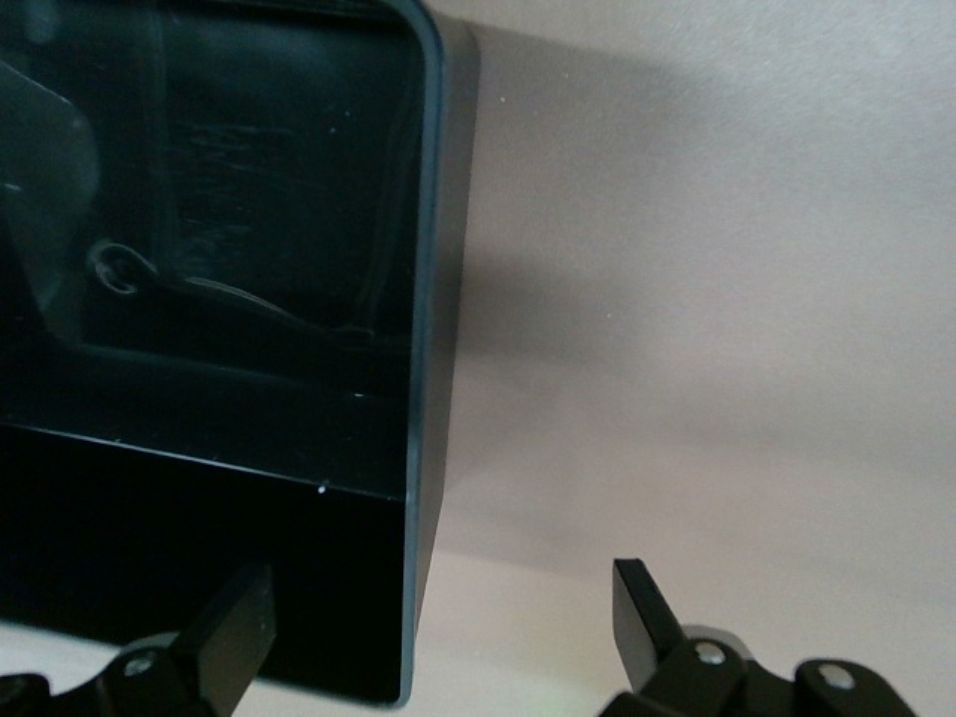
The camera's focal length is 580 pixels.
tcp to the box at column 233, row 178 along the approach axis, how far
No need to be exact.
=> Approx. 3 in.
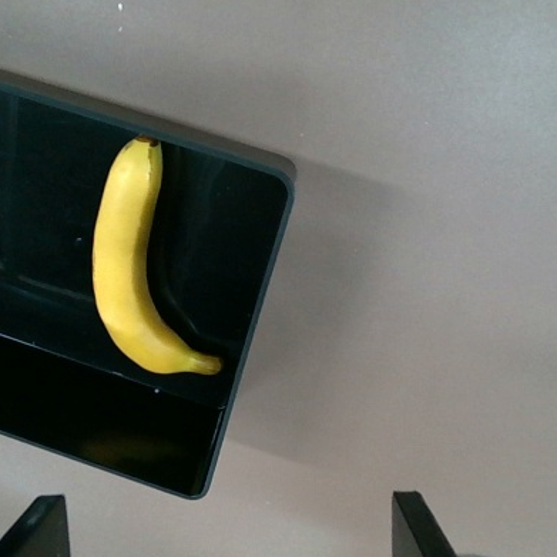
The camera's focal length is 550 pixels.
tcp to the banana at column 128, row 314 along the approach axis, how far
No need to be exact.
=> Approx. 10 in.
